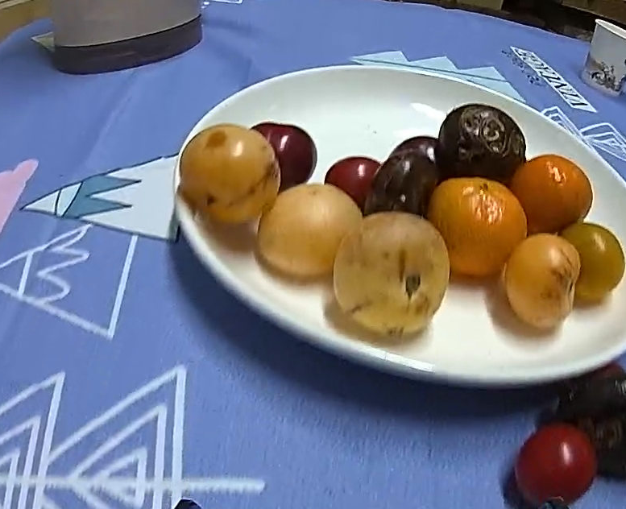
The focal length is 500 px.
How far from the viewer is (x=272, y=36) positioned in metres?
0.483

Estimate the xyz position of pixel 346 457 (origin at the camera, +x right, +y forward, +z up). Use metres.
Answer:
(0.011, 0.163, -0.071)

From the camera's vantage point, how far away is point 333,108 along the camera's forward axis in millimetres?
323

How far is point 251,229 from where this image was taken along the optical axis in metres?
0.234

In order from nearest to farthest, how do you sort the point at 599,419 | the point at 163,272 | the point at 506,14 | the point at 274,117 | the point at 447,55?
the point at 599,419 < the point at 163,272 < the point at 274,117 < the point at 447,55 < the point at 506,14

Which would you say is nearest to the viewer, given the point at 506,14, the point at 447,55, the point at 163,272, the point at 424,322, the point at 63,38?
the point at 424,322

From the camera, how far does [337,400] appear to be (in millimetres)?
181

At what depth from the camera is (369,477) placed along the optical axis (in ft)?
0.518

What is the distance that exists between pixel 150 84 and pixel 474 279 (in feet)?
1.035

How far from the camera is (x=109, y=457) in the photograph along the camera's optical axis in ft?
0.514

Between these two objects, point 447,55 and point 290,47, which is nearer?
point 290,47

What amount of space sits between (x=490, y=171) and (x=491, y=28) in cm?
51.8

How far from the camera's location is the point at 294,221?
203mm

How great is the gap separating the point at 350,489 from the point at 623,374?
0.359 ft

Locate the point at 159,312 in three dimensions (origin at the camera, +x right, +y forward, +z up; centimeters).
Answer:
(-6.7, 20.8, -2.3)

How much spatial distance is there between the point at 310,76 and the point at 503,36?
0.423m

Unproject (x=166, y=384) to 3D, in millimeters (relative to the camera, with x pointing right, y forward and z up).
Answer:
(-58, 182, -48)

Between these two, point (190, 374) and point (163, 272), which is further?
point (163, 272)

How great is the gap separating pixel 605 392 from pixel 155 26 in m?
0.456

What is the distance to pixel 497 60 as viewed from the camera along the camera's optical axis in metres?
0.516

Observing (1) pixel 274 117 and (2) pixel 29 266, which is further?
(1) pixel 274 117

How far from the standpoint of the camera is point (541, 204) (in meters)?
0.219

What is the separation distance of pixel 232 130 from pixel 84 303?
0.328 ft
